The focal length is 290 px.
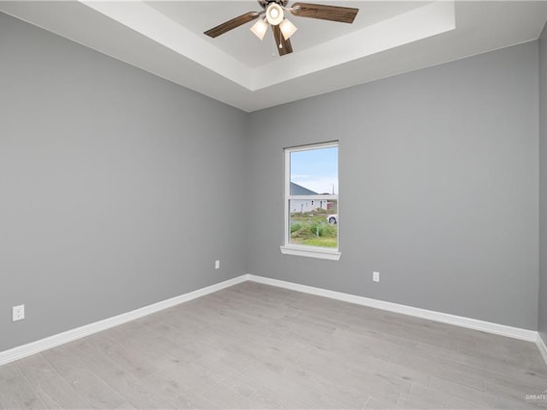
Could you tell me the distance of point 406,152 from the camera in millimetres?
3211

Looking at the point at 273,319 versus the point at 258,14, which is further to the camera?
the point at 273,319

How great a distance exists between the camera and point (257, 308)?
3378 millimetres

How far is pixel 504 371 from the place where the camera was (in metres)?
2.10

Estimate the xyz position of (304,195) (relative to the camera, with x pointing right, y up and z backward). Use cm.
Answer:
(45, 13, -415)

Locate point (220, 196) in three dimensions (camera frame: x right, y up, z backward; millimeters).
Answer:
(-770, 118, -4146)

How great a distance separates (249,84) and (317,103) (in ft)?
3.04

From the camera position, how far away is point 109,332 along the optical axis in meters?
2.73

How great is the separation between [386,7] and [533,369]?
3163 mm

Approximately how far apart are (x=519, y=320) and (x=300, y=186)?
2.77m

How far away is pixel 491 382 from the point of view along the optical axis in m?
1.98

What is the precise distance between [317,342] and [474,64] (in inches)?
120

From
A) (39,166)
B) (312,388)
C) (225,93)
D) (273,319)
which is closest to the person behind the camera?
(312,388)

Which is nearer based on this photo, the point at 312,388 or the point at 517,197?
the point at 312,388

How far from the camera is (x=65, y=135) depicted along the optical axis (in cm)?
256

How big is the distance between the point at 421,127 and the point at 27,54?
12.1 feet

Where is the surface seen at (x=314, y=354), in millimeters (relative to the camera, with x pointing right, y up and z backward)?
(333, -1223, -2359)

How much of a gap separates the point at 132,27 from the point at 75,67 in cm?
67

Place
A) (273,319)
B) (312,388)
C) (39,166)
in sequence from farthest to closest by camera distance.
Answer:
(273,319) → (39,166) → (312,388)

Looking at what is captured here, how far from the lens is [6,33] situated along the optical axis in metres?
2.21

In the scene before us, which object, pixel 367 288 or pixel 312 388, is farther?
pixel 367 288

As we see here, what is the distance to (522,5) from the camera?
2144 millimetres

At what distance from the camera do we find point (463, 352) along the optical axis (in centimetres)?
237
